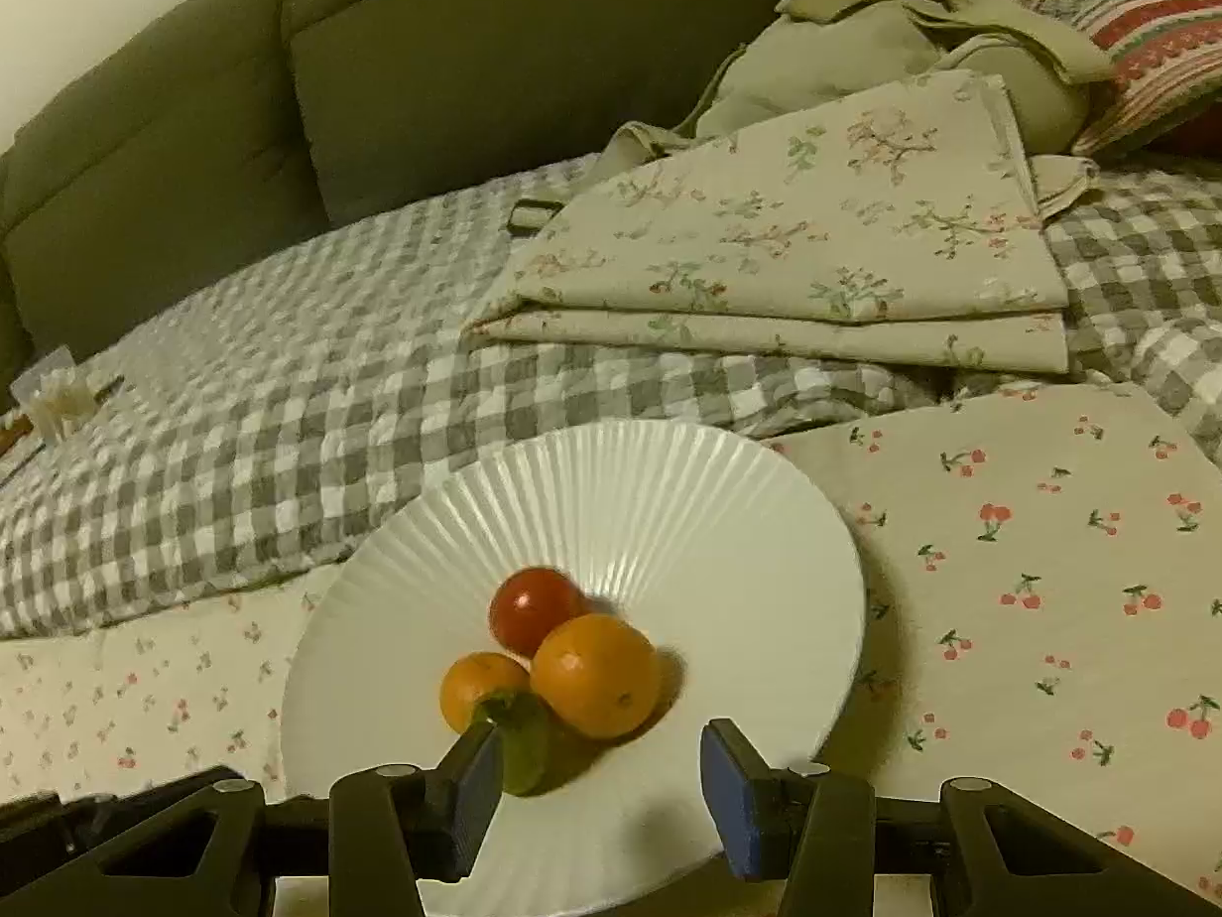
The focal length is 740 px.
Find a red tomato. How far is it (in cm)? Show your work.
Position in the image: (538, 606)
Opposite edges: (495, 638), (569, 577)
Size in pixels = sqrt((569 - 495)^2 + (638 - 577)^2) = 96 px
Physical size: about 3.5 cm
Depth = focal length * physical size / size in pixels = 740 * 3.5 / 96 = 27.0 cm
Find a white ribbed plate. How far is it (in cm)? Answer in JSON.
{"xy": [701, 490], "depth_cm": 28.5}
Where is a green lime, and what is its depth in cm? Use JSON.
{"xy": [525, 748], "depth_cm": 22.2}
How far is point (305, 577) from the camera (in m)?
0.371
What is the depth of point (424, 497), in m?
0.324
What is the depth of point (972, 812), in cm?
7.9
